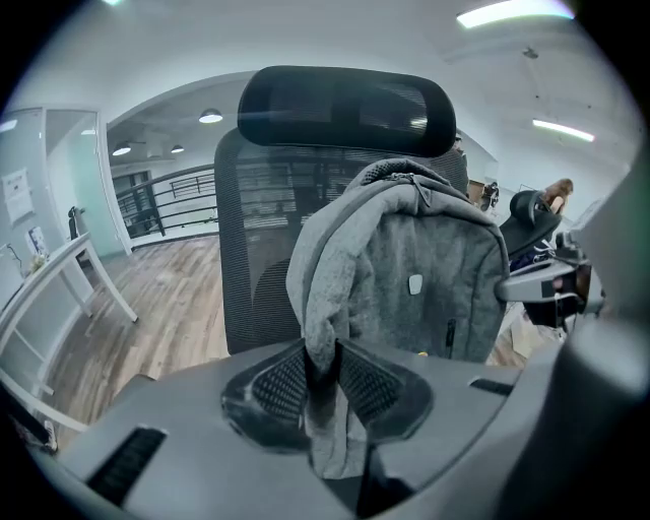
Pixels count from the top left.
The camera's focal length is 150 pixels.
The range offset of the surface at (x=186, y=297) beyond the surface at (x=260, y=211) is 81.4 centimetres.
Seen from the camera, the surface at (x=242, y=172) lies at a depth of 25.4 centimetres.
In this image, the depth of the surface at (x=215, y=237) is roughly 212.8 centimetres.
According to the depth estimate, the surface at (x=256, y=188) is 26.2 centimetres from the camera.
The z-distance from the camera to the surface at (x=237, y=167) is 25.2 centimetres.
